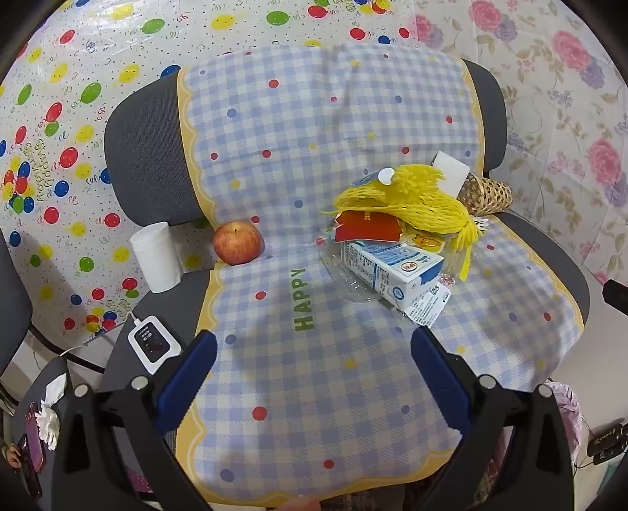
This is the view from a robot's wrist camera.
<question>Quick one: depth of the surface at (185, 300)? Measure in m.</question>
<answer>0.346 m</answer>
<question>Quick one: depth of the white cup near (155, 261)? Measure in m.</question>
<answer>0.337 m</answer>
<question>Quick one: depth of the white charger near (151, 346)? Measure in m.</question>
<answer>0.256 m</answer>
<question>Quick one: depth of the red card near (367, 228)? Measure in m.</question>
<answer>0.273 m</answer>
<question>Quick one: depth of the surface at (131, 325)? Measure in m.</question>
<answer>0.298 m</answer>
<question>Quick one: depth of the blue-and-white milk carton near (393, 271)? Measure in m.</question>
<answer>0.220 m</answer>
